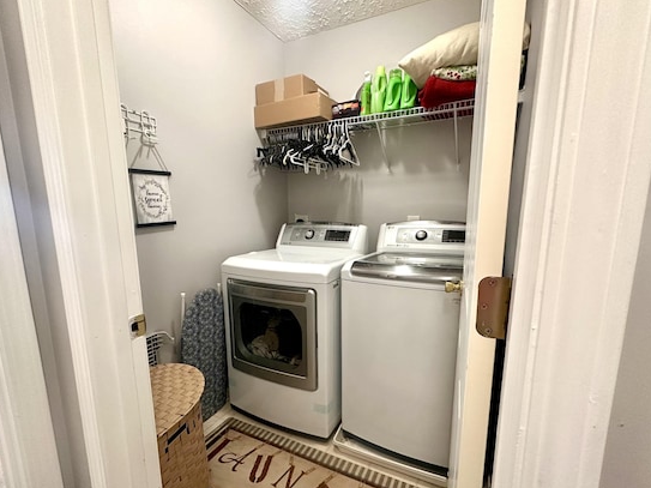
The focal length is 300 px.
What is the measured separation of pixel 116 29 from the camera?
1.36 meters

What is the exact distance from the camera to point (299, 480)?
4.45 ft

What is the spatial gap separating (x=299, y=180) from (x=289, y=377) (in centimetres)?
147

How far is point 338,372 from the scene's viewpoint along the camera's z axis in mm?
1594

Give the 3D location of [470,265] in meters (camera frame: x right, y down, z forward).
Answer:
(0.32, 0.05, 0.65)

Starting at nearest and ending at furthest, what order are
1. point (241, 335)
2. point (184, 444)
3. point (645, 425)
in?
point (645, 425)
point (184, 444)
point (241, 335)

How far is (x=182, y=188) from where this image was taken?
66.1 inches

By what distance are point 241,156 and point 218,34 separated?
2.23ft

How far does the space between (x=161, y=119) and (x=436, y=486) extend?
2.20 metres

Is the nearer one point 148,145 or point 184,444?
point 184,444

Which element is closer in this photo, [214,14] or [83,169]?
[83,169]

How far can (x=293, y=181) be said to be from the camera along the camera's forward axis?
2.46 m

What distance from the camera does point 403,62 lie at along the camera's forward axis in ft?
5.21

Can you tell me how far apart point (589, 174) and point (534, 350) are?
9.0 inches

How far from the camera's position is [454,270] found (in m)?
1.31

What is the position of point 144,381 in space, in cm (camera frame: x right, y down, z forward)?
(-48, 37, 80)

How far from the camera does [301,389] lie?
155 cm

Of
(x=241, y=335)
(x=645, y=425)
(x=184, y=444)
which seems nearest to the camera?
(x=645, y=425)

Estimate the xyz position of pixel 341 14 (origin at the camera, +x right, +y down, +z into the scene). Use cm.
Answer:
(10, -147, 206)

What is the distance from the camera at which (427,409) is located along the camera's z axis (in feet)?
4.31

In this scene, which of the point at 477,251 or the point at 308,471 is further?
the point at 308,471

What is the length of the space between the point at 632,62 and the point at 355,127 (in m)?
1.73

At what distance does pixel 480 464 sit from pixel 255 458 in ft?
4.41
